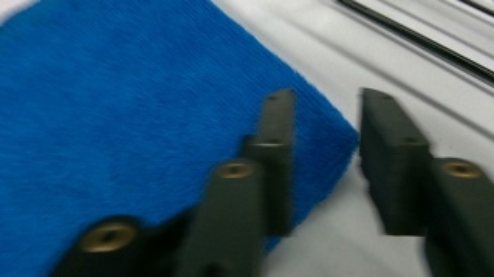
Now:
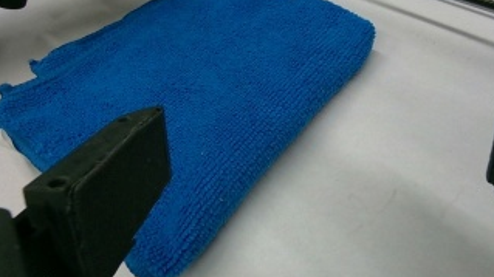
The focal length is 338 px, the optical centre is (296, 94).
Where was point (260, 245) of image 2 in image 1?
out of view
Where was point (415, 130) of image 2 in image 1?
out of view
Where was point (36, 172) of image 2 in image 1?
out of view
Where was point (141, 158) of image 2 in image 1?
on the gripper
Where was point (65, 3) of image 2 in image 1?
out of view
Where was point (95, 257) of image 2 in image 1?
on the gripper
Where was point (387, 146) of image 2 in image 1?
out of view
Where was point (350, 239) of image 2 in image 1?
out of view
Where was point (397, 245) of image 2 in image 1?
out of view
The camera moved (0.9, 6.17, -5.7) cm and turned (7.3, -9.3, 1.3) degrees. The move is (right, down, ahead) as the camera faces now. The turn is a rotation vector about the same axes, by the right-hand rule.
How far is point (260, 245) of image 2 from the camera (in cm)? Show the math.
In image 1: out of view, so can't triangulate
Depth by eye: about 13.3 cm
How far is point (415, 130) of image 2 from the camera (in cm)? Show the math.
In image 1: out of view, so can't triangulate
Depth by eye: about 15.0 cm
